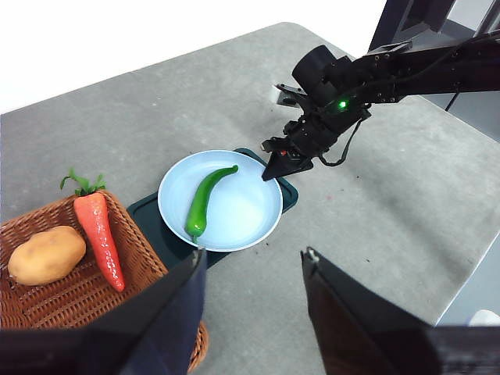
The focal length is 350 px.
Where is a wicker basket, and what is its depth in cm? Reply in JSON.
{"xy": [68, 302], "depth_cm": 46.2}
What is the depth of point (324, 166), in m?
0.709
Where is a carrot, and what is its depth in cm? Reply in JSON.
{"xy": [91, 208], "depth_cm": 48.2}
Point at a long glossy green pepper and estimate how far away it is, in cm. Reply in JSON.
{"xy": [195, 226], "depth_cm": 54.5}
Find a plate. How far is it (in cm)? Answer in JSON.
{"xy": [245, 203], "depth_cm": 61.5}
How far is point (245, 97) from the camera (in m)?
0.822
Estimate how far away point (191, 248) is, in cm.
54.6
